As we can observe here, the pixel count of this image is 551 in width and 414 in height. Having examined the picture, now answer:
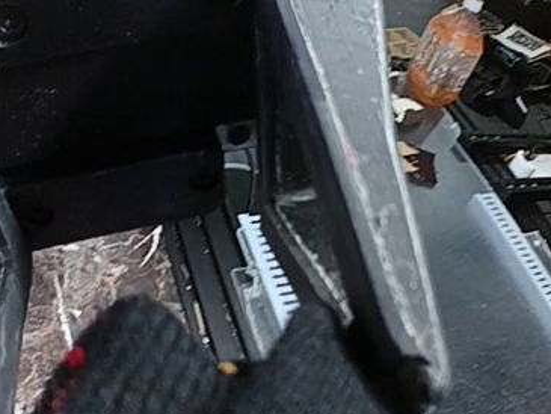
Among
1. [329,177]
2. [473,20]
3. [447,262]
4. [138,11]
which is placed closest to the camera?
[329,177]

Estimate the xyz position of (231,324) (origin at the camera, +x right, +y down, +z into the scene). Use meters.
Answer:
(-0.043, 0.113, 0.493)

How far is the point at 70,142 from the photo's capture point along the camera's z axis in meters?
0.109

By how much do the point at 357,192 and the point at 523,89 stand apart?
2749 millimetres

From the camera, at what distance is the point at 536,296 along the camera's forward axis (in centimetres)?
61.9

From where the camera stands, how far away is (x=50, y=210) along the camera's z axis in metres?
0.114

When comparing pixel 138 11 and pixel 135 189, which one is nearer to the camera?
pixel 138 11

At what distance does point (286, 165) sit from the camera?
102mm

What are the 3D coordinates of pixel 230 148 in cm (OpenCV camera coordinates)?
(-1.1, -1.4, 12.1)

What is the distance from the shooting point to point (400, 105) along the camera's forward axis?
0.811 m

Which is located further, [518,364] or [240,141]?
[518,364]

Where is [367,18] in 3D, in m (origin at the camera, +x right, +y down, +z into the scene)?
(0.014, -0.029, 0.075)

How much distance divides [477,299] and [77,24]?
592 mm

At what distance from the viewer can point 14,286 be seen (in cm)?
9.2

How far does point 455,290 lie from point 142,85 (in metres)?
0.555

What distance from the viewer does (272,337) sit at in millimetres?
486

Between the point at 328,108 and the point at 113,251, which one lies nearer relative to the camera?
the point at 328,108

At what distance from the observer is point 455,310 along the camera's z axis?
0.569 meters

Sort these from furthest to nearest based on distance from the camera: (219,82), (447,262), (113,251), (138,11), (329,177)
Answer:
(447,262) → (113,251) → (219,82) → (138,11) → (329,177)

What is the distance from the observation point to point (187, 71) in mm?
107

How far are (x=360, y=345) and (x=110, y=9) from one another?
72mm

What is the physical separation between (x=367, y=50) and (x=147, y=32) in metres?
0.045

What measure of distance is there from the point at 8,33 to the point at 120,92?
28mm
